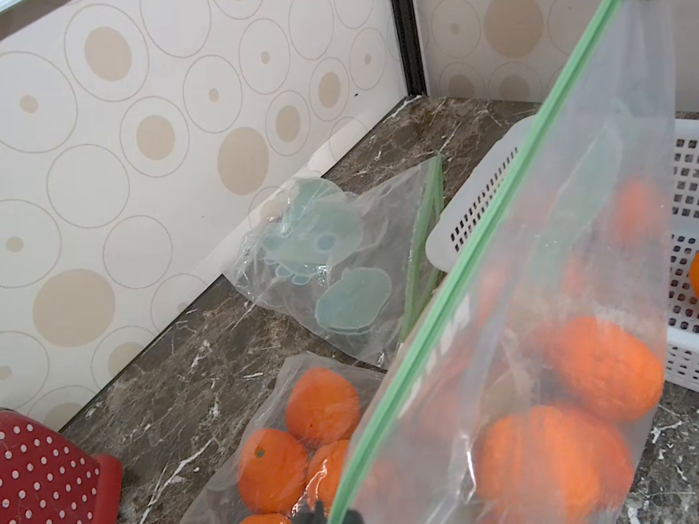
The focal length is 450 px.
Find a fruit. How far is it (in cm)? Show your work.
Pixel: (274, 458)
Endpoints: (239, 468), (305, 474)
Apparent size = √((305 - 239)² + (474 - 468)²) = 66 px
True size ≈ 5.9 cm
Distance from the camera = focal length × true size / apparent size = 450 × 5.9 / 66 = 40.2 cm
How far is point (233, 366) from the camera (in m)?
0.590
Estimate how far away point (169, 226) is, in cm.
69.7
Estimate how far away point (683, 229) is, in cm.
49.3
